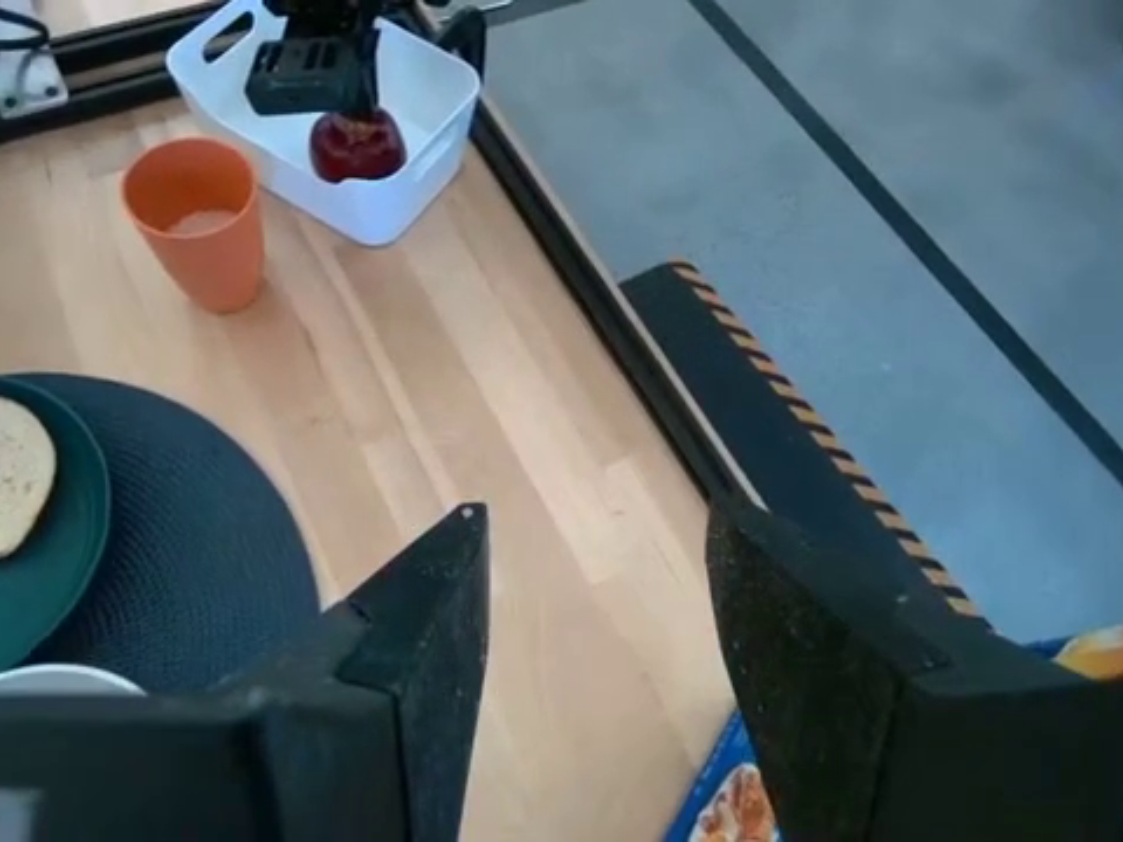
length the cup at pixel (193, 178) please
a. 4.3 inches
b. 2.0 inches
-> a. 4.3 inches
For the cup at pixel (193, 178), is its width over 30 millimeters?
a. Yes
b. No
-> a. Yes
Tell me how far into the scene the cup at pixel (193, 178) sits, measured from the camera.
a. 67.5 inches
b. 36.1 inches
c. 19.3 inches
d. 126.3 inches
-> c. 19.3 inches
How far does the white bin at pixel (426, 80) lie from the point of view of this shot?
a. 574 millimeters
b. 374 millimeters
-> a. 574 millimeters
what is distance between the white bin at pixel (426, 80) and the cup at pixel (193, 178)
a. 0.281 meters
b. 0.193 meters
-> b. 0.193 meters
